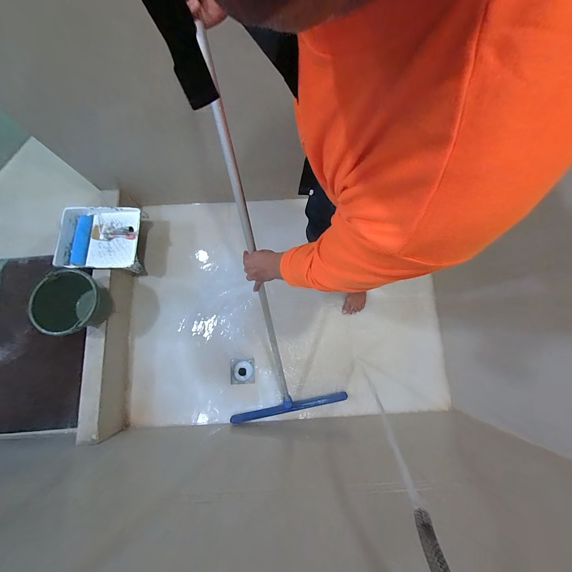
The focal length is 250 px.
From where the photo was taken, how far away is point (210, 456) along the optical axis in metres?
1.113

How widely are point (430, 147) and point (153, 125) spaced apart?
1.623 m

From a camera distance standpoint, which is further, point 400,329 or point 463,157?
point 400,329

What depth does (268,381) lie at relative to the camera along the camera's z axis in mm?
1249

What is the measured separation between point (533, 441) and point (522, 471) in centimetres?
10.8

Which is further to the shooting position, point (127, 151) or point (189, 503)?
point (127, 151)

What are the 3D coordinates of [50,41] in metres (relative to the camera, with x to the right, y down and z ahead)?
(-0.902, -0.933, 0.972)

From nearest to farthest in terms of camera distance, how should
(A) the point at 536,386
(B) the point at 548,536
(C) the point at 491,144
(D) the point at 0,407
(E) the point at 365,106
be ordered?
(C) the point at 491,144
(E) the point at 365,106
(B) the point at 548,536
(A) the point at 536,386
(D) the point at 0,407

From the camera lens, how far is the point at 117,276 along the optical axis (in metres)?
1.228

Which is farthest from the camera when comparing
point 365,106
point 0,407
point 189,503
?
point 0,407

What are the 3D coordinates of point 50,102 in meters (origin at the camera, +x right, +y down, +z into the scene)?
(-0.982, -0.767, 1.061)

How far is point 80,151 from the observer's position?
119.0cm

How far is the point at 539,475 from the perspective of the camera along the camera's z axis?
799mm

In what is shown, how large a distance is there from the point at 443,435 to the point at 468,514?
0.280 meters

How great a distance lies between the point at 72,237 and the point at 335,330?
1379mm

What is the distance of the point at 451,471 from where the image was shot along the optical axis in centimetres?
101.5

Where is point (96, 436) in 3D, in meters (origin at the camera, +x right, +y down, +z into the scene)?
(-0.784, 0.622, 1.051)

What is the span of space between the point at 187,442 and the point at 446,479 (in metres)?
1.096

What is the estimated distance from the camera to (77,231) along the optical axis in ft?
4.095

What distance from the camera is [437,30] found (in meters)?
0.123

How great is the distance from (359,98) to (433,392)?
139.9 cm

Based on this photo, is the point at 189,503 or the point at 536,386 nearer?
the point at 536,386

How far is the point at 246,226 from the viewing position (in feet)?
2.101
